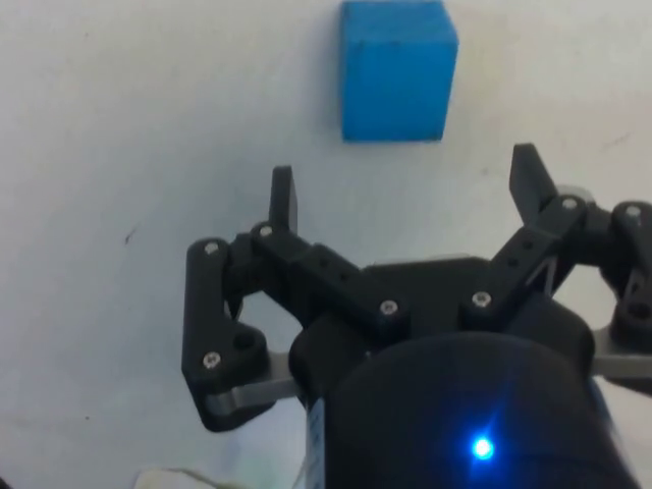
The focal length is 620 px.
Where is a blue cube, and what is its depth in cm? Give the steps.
Position in the image: (399, 45)
Opposite edges: (340, 71), (453, 71)
Apparent size = 453 − 340 = 113 px
True size ≈ 5.0 cm
Depth = focal length × true size ÷ apparent size = 620 × 5.0 ÷ 113 = 27.4 cm
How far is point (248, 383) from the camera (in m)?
0.147
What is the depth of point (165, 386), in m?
0.498
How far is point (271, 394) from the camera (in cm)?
14.8
